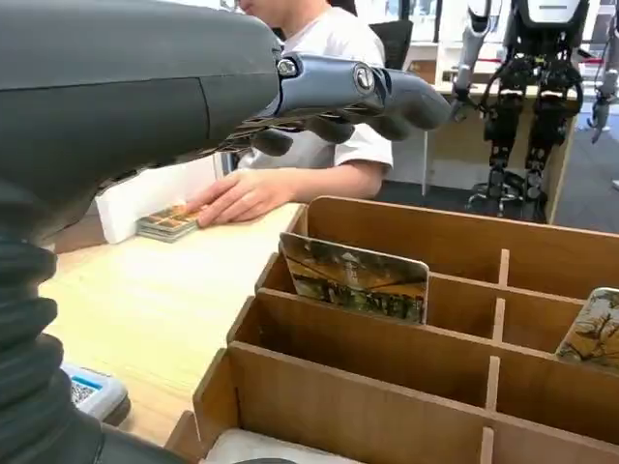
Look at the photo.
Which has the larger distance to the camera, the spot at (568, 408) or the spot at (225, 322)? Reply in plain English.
Farther: the spot at (225, 322)
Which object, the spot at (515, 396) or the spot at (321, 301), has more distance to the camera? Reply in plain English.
The spot at (321, 301) is farther.
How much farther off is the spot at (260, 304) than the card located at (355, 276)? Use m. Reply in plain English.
That's about 0.031 m.
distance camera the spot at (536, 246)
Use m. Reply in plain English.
Looks like 0.161 m.
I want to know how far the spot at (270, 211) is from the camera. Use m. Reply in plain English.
About 0.568 m.
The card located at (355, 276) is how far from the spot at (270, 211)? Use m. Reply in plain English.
My estimate is 0.435 m.
